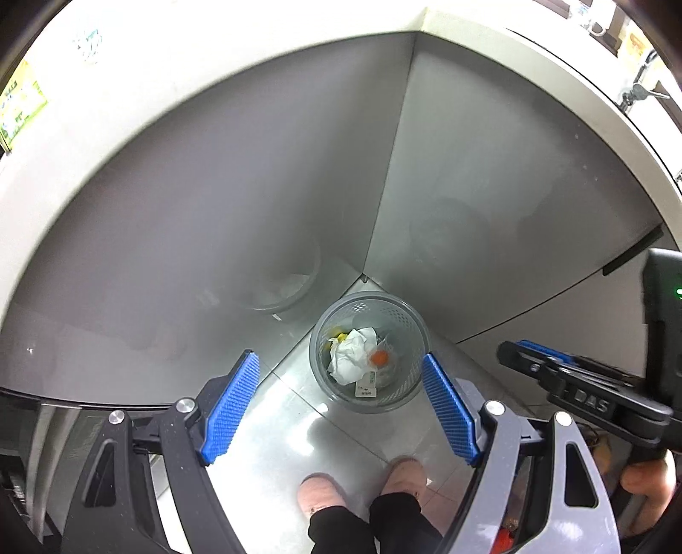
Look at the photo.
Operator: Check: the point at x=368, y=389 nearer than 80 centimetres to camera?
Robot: Yes.
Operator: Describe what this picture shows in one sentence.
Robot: A gripper with blue ridged pads is held above a grey mesh-sided bin with some rubbish in it, standing on a tiled floor in the corner between glossy grey cabinets, with a person's feet nearby.
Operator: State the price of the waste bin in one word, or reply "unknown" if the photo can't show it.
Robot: Unknown
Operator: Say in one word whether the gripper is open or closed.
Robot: Open
